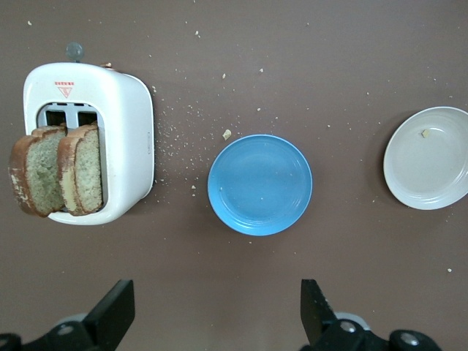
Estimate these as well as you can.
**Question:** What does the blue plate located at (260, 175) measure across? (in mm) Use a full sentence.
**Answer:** In reality, the blue plate located at (260, 175) is 198 millimetres wide.

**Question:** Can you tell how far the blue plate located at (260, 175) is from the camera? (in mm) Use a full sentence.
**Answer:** Looking through the camera, the blue plate located at (260, 175) is about 551 millimetres away.

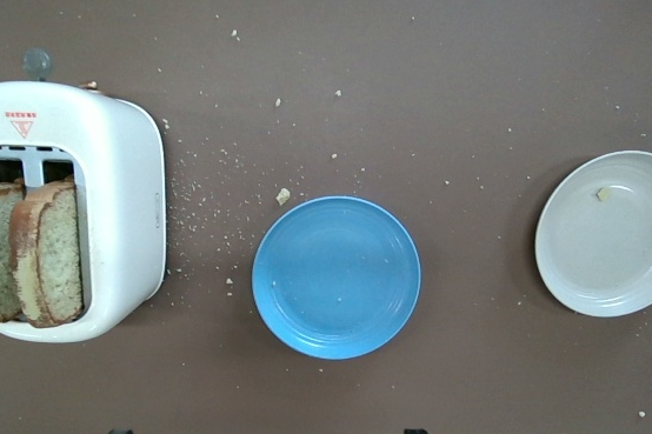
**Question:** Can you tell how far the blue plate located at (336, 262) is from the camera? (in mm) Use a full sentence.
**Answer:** Looking through the camera, the blue plate located at (336, 262) is about 551 millimetres away.

